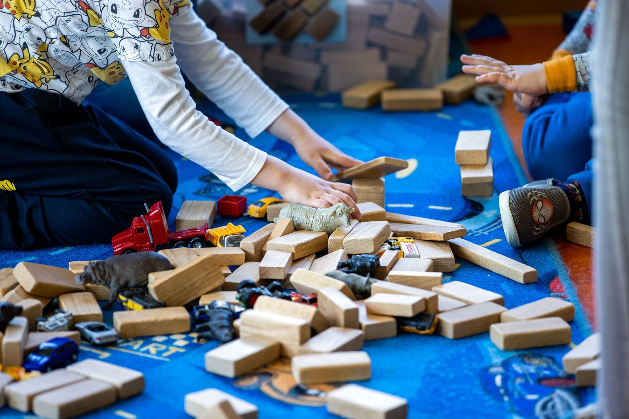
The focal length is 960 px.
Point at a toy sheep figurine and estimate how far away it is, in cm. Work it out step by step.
Pixel: (317, 217)
Edge pixels: (274, 218), (349, 218)
Size in pixels = 349 - 274 = 75 px
Physical size ~ 9.0 cm
Distance = focal length * physical size / size in pixels = 960 * 9.0 / 75 = 115.2 cm
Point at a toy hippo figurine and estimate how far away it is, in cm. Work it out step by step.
Pixel: (123, 272)
Edge pixels: (78, 283), (170, 262)
Size in pixels = sqrt((170 - 78)**2 + (283 - 262)**2) = 94 px
Physical size ~ 10.1 cm
Distance = focal length * physical size / size in pixels = 960 * 10.1 / 94 = 103.1 cm
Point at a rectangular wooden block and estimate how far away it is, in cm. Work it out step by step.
Pixel: (494, 261)
Edge pixels: (449, 243), (536, 279)
Size in pixels = sqrt((536 - 449)**2 + (279 - 243)**2) = 94 px
Physical size ~ 10.8 cm
Distance = focal length * physical size / size in pixels = 960 * 10.8 / 94 = 110.3 cm
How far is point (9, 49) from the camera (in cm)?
111.1
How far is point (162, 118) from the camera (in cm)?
110.0
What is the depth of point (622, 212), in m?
0.77
